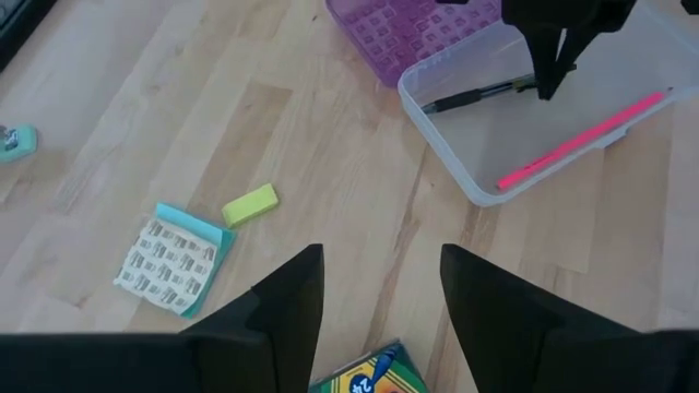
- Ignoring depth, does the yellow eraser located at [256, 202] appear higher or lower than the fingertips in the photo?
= higher
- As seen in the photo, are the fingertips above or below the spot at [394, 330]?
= above
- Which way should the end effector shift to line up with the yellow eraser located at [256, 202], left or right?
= left
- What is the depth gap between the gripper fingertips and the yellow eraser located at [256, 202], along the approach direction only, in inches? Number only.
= 7
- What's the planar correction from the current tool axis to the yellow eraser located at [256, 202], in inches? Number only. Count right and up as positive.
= -4, -2
